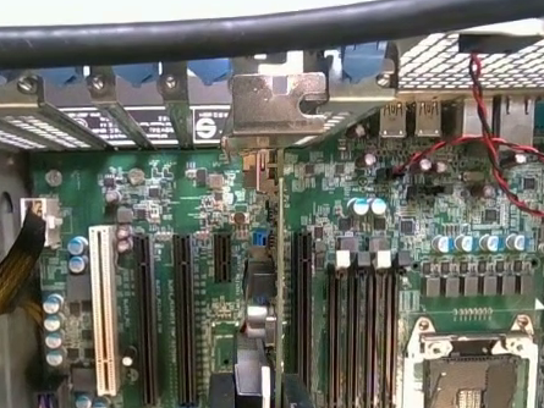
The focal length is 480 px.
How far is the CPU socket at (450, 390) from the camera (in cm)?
27.7
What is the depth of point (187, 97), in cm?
13.8
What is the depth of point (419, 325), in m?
0.259
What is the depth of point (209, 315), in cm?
25.4
